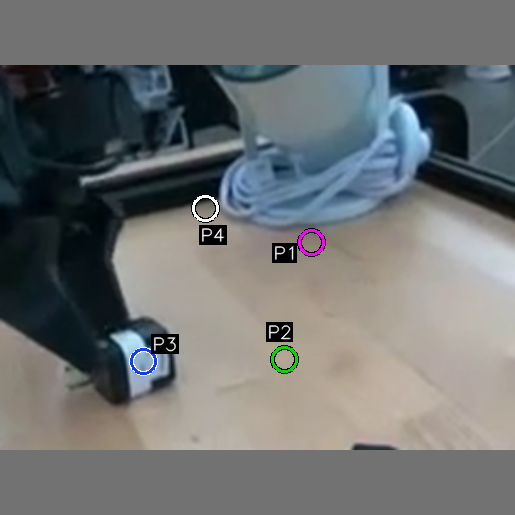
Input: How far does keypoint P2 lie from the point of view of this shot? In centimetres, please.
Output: About 44.1 centimetres from the camera.
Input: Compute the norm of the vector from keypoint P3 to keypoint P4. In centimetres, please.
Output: ~30.0 centimetres
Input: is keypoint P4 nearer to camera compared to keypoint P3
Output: no
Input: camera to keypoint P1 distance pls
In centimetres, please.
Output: About 59.5 centimetres.
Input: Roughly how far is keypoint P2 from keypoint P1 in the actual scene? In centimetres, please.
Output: Roughly 16.8 centimetres.
